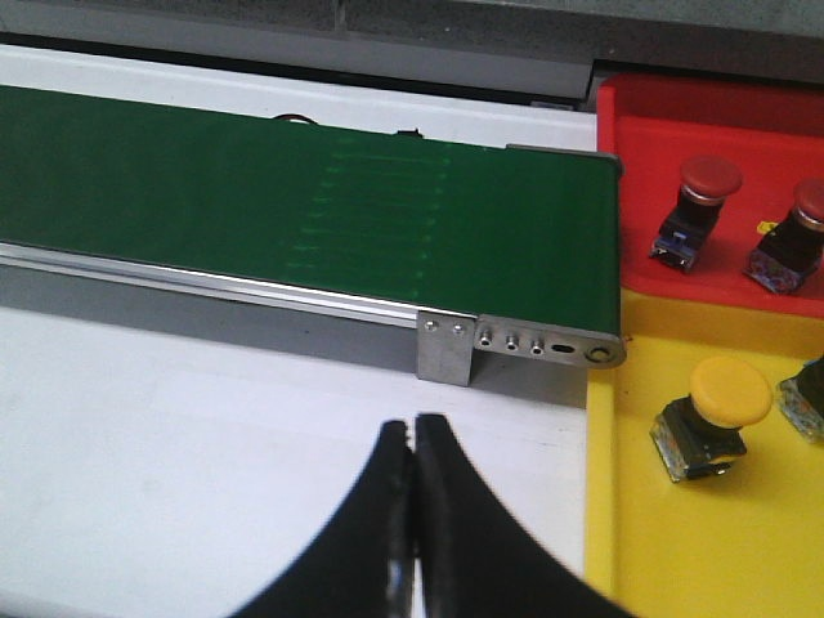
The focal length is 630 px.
Query: If the frame stays fixed, which way must the picture move to put the yellow tray seen at column 728, row 546 in the centre, left or right?
Result: left
Query: During a left-to-right gripper sweep in the camera's view, is the red button seen at column 711, row 177 reached before or after the gripper's present spot?
Result: after
Query: To get the yellow button seen at column 730, row 393 centred in the shot as soon as possible, should the camera turn left or right?
Result: right
Query: Gripper yanks the red button seen at column 711, row 177 sideways, camera view: which way does it go, left or right?
Result: left
